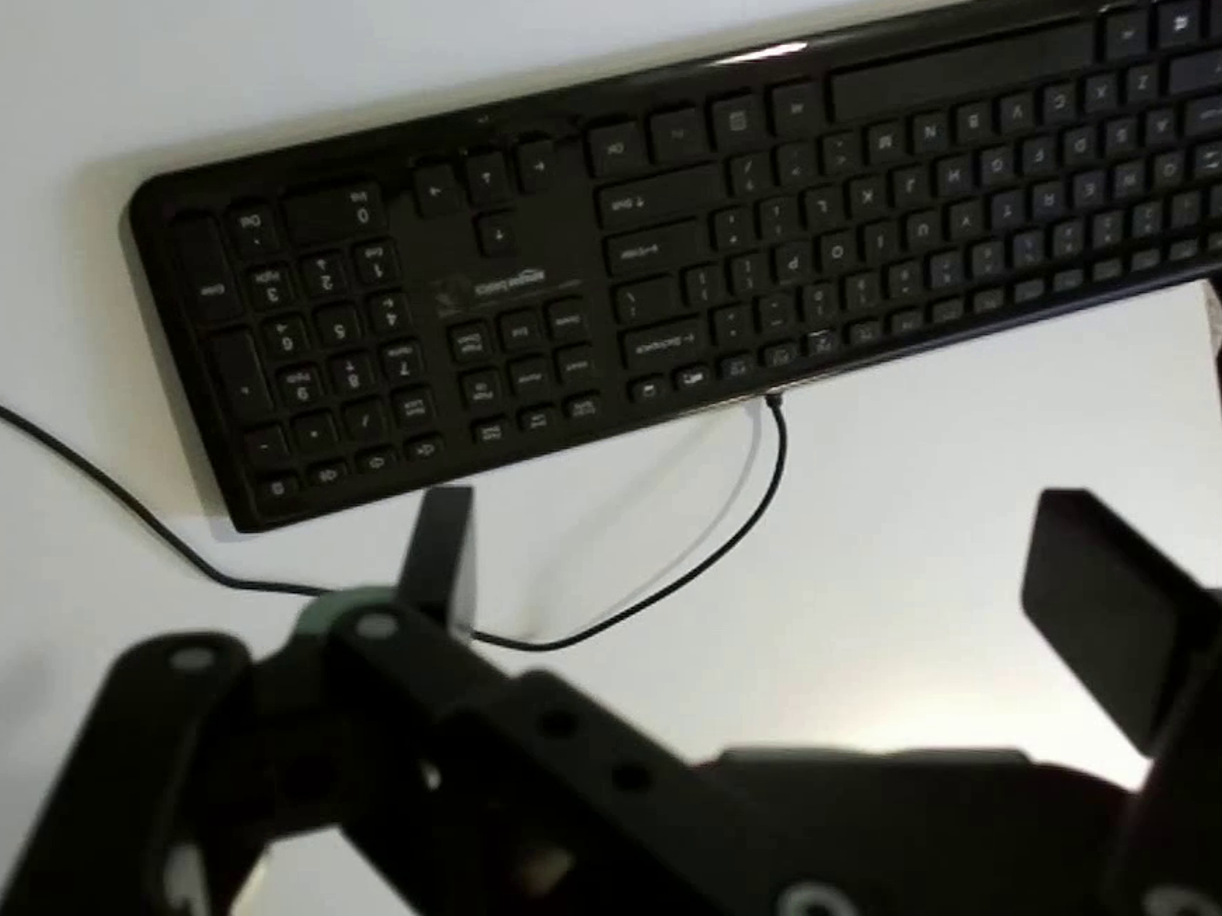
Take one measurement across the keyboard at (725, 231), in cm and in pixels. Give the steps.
Physical span ≈ 13.4 cm
Opposite edges: (688, 62), (761, 394)
Span in the image = √((761 − 688)² + (394 − 62)²) = 340 px
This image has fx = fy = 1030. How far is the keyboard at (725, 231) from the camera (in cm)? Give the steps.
Distance from the camera = focal length × physical span / span in the image = 1030 × 13.4 / 340 = 40.6 cm
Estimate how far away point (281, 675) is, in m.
0.114
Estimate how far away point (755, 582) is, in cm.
47.9
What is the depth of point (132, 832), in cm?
8.4
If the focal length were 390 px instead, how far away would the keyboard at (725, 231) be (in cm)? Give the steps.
Distance from the camera = focal length × physical span / span in the image = 390 × 13.4 / 340 = 15.4 cm
